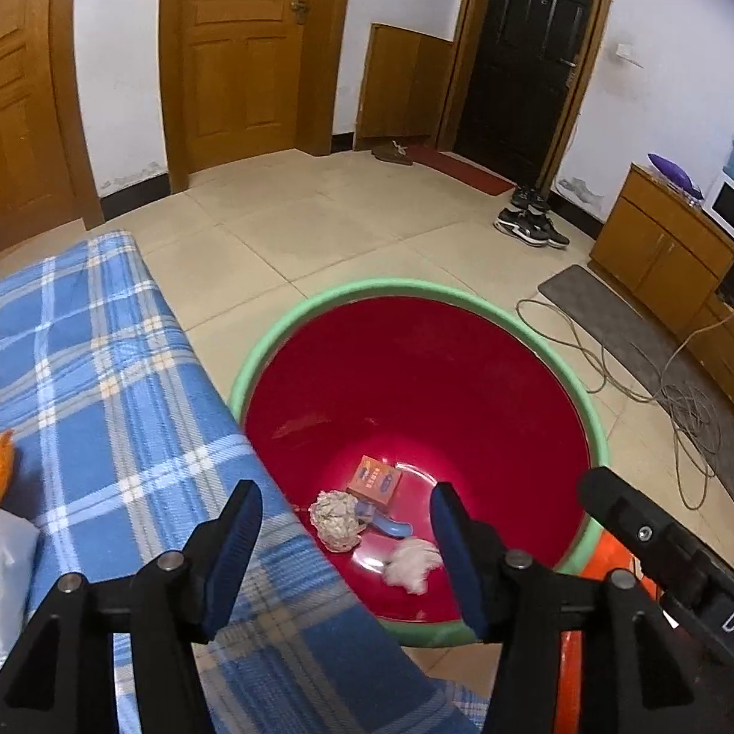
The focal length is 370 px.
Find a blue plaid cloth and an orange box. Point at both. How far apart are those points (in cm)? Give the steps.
Blue plaid cloth: pixel (76, 355), depth ≈ 19.0 cm
Orange box: pixel (373, 483), depth ≈ 39.7 cm
Difference in the image plane ≈ 23.6 cm
Depth difference = 39.7 - 19.0 = 20.7 cm
Distance = √(difference in the image plane² + depth difference²) = √(23.6² + 20.7²) = 31.4 cm
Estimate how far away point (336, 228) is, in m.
1.328
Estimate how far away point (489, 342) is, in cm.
27.7
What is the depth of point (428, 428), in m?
0.395
